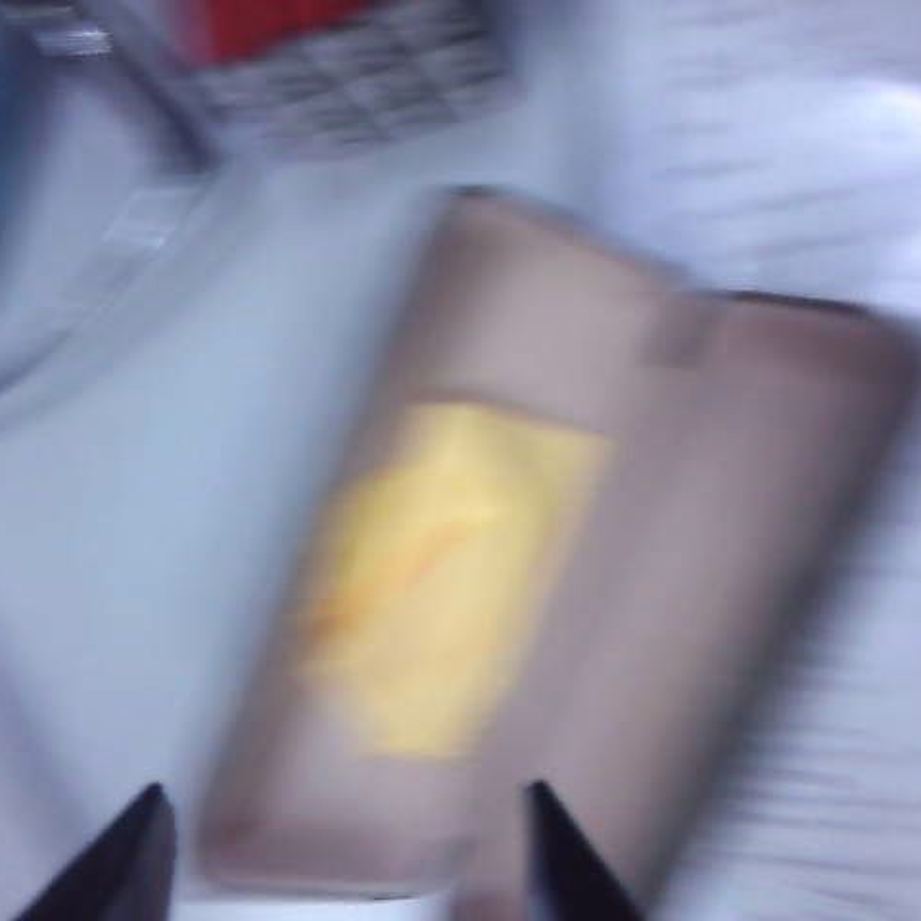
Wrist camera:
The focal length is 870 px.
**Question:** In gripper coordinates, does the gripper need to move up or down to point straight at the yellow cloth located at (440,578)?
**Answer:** down

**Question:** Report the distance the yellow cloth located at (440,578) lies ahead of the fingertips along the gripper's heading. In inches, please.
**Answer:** about 4.1 in

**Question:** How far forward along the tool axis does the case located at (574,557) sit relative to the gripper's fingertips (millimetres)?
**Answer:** about 106 mm

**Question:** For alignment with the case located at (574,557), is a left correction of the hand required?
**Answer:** no

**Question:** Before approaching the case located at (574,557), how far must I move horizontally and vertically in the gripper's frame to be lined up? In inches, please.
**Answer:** right: 1.6 in, down: 1.9 in

